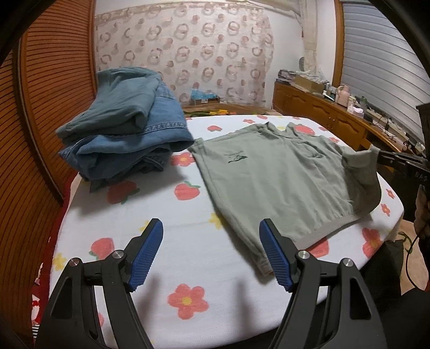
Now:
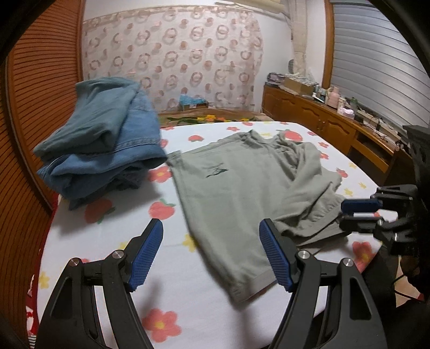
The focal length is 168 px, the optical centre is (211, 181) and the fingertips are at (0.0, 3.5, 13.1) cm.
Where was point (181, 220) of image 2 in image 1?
[206, 200]
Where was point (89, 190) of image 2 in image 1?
[114, 171]
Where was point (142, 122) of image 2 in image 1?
[168, 108]
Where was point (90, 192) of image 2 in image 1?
[115, 172]
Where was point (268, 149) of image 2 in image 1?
[284, 140]
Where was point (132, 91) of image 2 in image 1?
[156, 81]
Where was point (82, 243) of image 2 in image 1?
[103, 223]
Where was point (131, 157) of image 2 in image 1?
[161, 138]
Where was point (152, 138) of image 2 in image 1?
[179, 122]
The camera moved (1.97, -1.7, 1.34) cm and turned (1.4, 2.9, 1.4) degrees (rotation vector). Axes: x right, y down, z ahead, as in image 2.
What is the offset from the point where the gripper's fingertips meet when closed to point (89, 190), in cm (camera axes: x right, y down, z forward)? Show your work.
Same point in image 1: (114, 171)
Lens distortion: too large to triangulate
Estimated depth ≈ 17.2 cm
Right of the camera ≈ -15.5 cm
Down from the camera ≈ 1.2 cm
Offset = (right, down, depth) - fingertips = (-15.5, 1.2, 17.2) - (0.0, 3.5, 13.1) = (-15.5, -2.3, 4.1) cm
Between the fingers? no
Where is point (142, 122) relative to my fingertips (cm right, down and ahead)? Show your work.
Same point in image 1: (168, 108)
Lens distortion: too large to triangulate
Estimated depth ≈ 20.5 cm
Right of the camera ≈ -9.4 cm
Down from the camera ≈ -8.1 cm
Offset = (right, down, depth) - fingertips = (-9.4, -8.1, 20.5) - (0.0, 3.5, 13.1) = (-9.4, -11.6, 7.4) cm
Between the fingers? no
